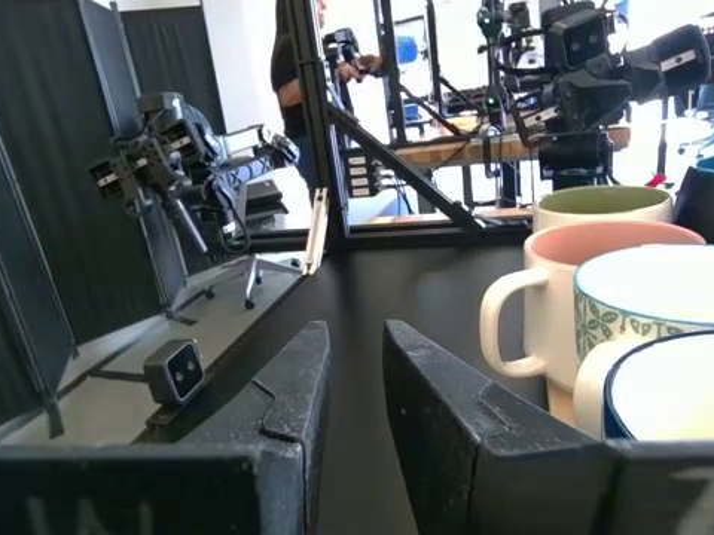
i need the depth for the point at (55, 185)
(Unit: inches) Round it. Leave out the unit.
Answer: 52
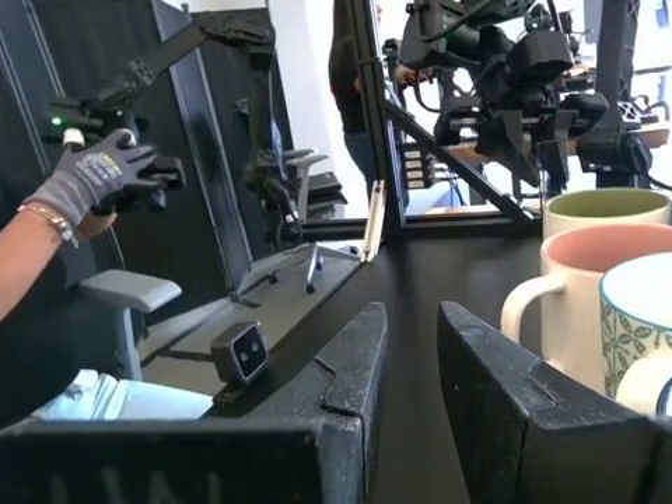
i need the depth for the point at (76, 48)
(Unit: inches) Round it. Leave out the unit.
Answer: 49
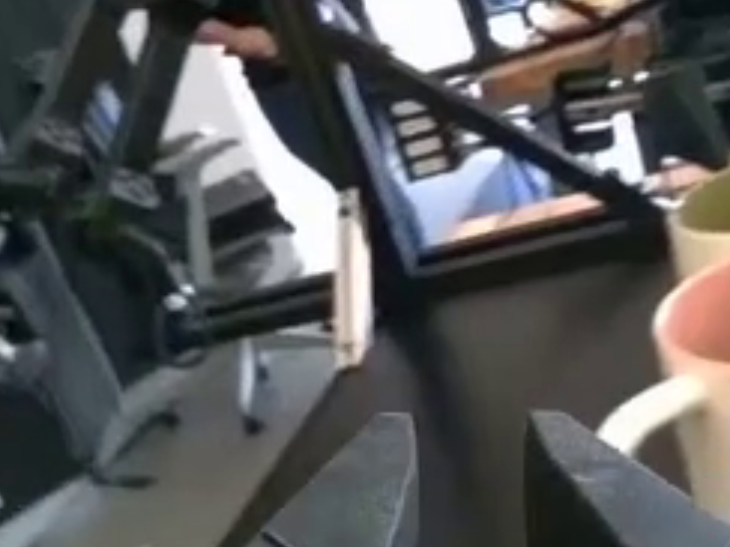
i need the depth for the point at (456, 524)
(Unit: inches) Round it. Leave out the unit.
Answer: 17
